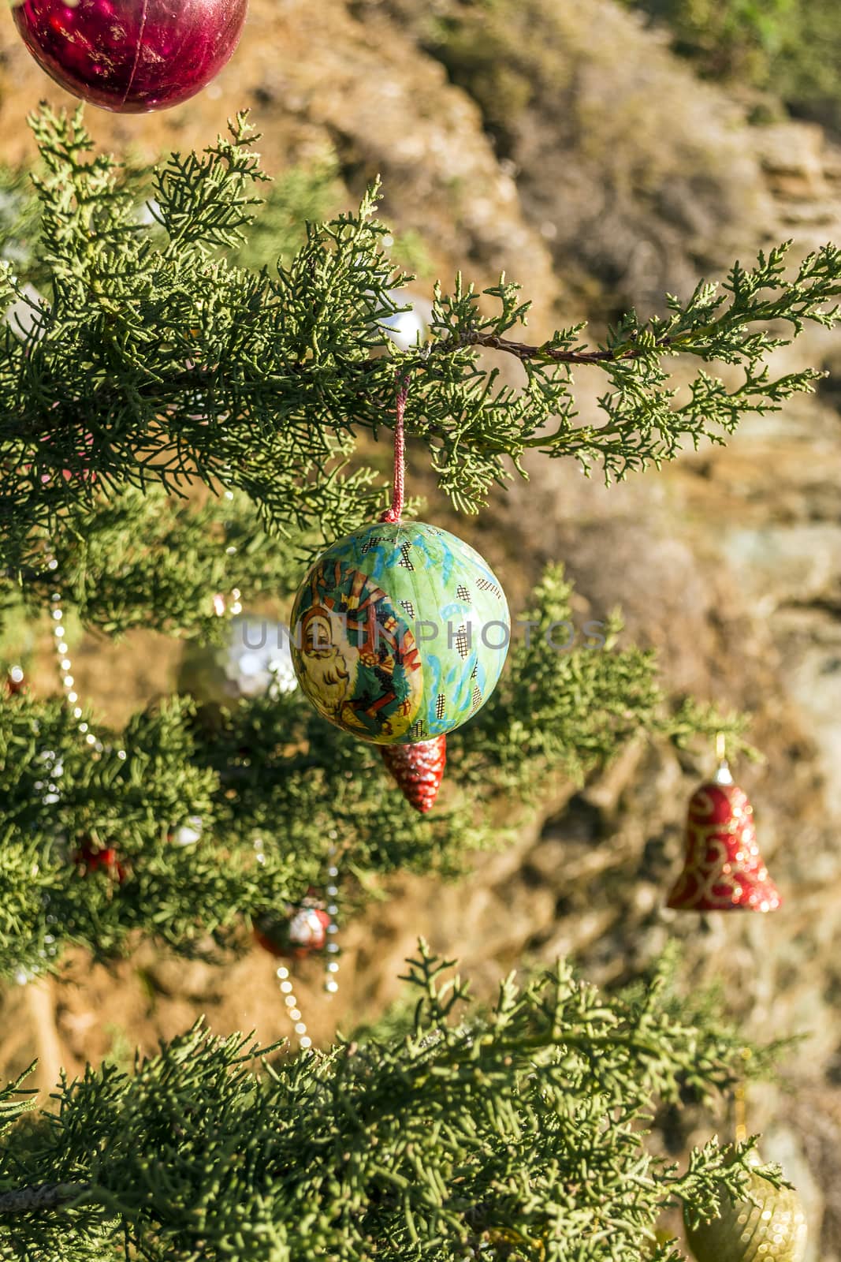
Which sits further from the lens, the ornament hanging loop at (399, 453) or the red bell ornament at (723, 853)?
The red bell ornament.
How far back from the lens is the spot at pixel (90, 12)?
43.0 centimeters.
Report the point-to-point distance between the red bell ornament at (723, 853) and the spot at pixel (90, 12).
41.2 centimeters.
